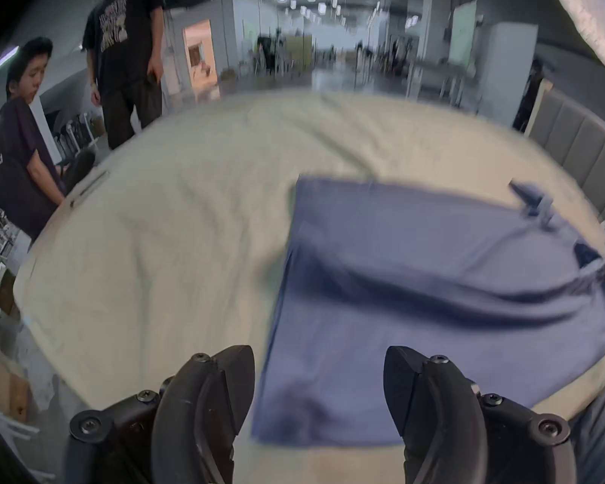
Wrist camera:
What is the distance between the camera and the spot at (359, 336)?

approximately 169 mm

Guess how far the spot at (421, 268) is from the lens.

approximately 206 mm

distance from camera to the spot at (459, 242)?

approximately 237 mm

Is the spot at (155, 179) nearer the camera than the spot at (465, 399), or is it the reverse?

the spot at (465, 399)

Tell me whether the spot at (161, 192) is closer to the camera than the spot at (367, 402).

no

what is distance between the spot at (161, 192) and the spot at (367, 402)

approximately 424 mm

